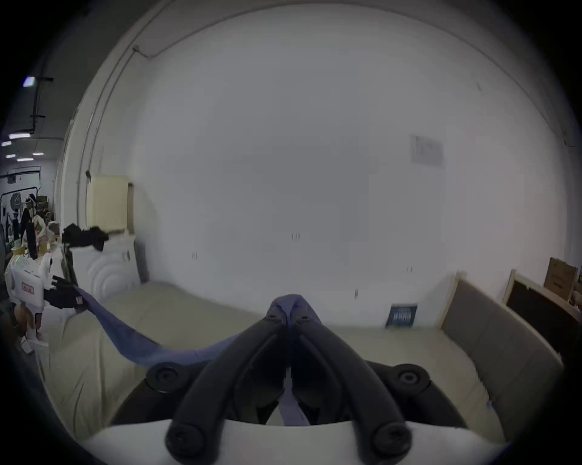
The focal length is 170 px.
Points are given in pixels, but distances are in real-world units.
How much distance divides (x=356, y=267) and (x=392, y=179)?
0.462 meters

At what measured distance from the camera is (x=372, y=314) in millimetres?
797

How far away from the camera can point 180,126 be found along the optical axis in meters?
0.939

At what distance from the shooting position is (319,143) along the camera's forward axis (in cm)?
76.3

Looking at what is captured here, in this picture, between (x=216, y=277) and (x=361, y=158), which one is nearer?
(x=361, y=158)

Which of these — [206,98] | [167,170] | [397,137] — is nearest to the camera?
[397,137]

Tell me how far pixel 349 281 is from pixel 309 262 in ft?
0.737

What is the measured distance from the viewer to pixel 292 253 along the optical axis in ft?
2.804

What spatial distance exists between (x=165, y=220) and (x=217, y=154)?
0.630m

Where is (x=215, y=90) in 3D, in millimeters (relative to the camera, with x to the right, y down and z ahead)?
(-517, -982, 845)

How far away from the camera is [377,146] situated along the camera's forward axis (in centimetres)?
70.0

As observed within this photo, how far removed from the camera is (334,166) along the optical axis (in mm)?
762

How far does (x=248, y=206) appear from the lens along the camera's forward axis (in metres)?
0.880

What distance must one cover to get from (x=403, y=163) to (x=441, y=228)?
1.272ft

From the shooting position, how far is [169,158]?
0.984 metres

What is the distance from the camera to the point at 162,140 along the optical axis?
0.991 metres

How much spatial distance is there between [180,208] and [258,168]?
61.9 cm

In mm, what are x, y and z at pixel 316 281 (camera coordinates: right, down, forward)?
(131, 248, 844)

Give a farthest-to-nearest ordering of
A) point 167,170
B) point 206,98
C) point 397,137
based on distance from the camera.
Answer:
point 167,170
point 206,98
point 397,137

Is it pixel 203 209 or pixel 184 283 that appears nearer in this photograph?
pixel 203 209

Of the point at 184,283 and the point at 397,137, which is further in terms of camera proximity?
the point at 184,283

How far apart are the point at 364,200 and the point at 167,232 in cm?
128.5

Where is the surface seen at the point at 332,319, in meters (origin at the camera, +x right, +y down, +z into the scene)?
(0.223, 0.471, 0.847)
